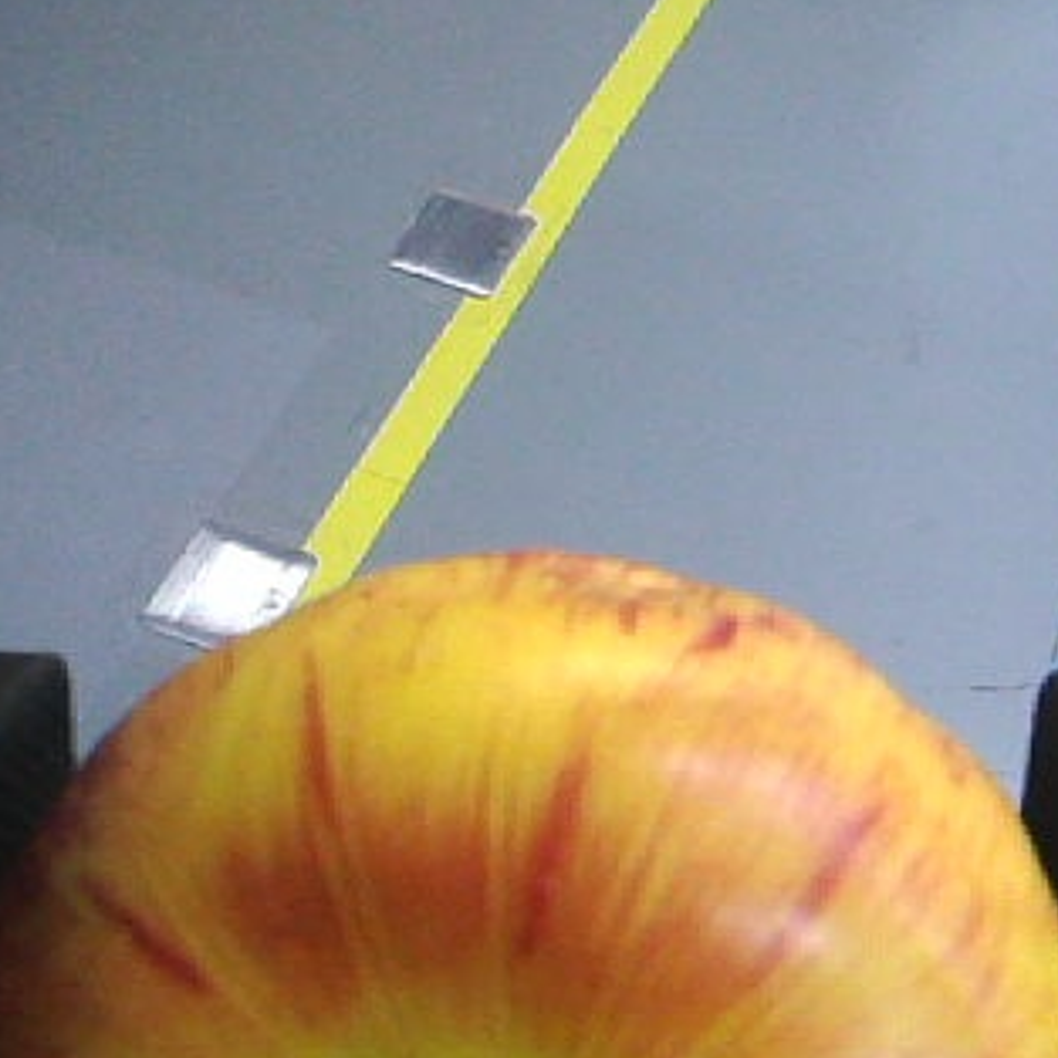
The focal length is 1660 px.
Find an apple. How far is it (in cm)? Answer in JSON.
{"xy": [532, 890], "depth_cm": 8.9}
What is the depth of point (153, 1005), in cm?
9.2
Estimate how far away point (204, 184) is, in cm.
175.0
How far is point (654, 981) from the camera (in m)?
0.09
